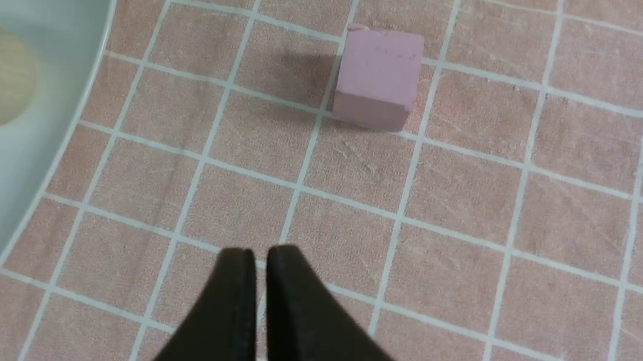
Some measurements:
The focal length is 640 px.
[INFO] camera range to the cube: 11 inches
